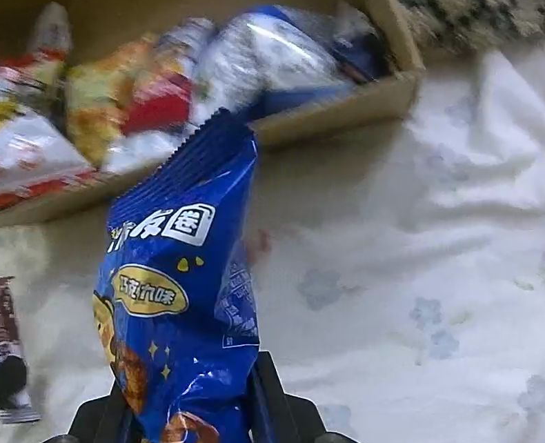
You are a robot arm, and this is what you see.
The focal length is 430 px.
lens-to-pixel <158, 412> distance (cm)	8.5
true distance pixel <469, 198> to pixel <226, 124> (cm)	14.5
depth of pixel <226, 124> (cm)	9.9
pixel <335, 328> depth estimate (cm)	20.2
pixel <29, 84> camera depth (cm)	23.3
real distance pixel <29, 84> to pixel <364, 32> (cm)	20.4
